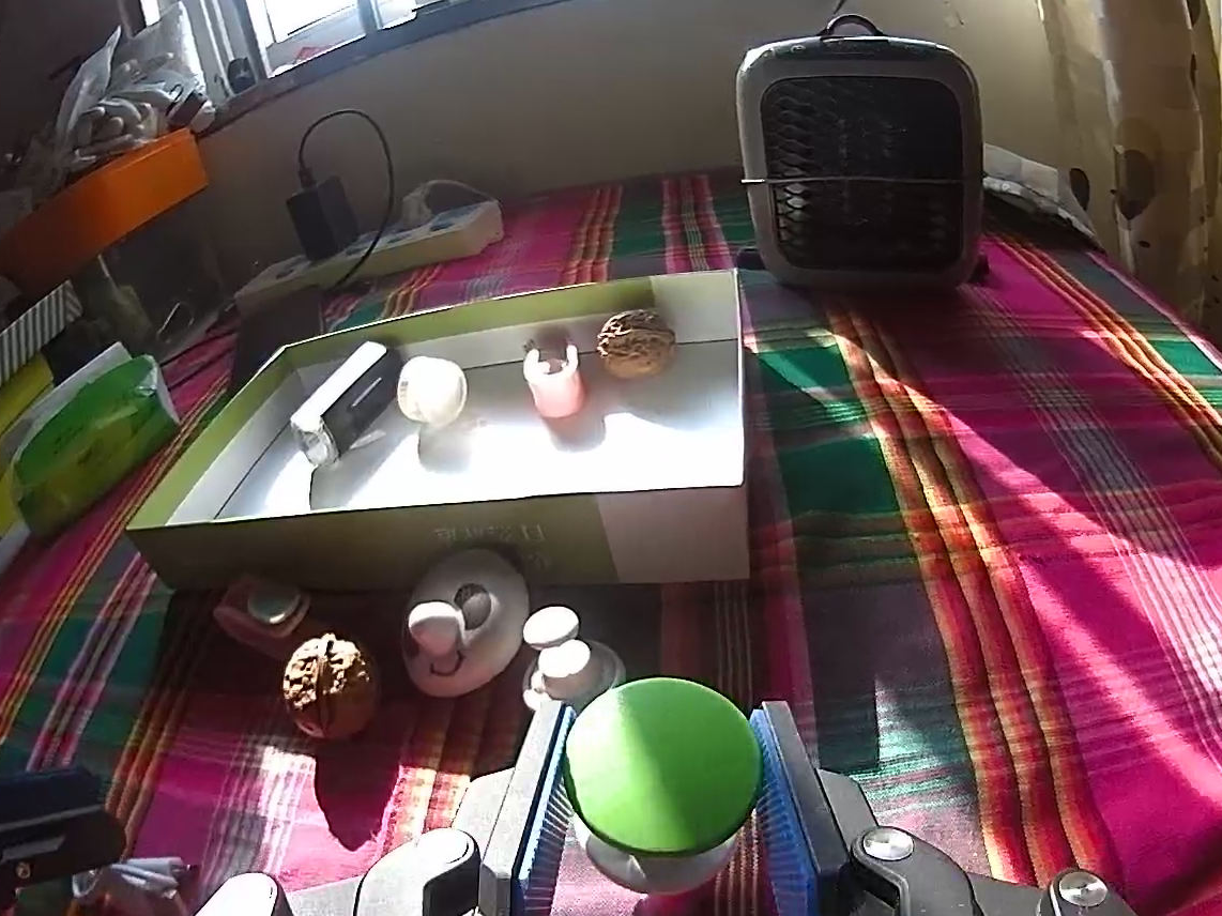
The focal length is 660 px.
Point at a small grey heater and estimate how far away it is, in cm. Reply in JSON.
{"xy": [859, 134], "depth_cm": 24.9}
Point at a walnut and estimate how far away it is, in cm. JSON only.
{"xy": [634, 341], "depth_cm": 25.6}
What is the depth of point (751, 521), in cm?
20.5
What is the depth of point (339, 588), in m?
0.208
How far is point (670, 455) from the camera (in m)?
0.233
